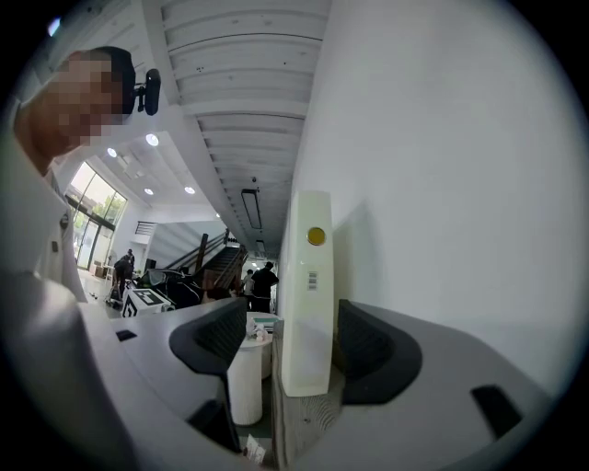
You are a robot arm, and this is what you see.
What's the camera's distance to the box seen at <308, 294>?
Approximately 17.6 centimetres.

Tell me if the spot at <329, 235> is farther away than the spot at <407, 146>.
yep

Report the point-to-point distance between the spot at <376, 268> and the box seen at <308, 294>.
About 10.4 centimetres.

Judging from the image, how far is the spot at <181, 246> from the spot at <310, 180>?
Somewhere around 409.5 centimetres.

